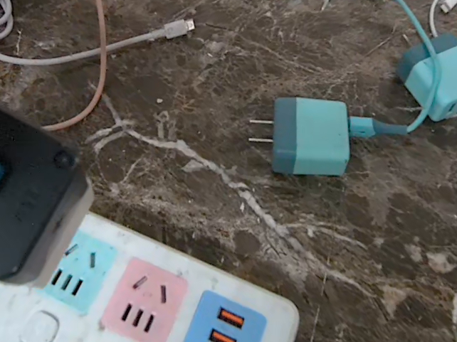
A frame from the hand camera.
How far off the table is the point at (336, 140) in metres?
0.025

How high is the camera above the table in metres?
0.279

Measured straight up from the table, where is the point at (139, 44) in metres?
0.000

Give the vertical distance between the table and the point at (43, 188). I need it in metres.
0.183

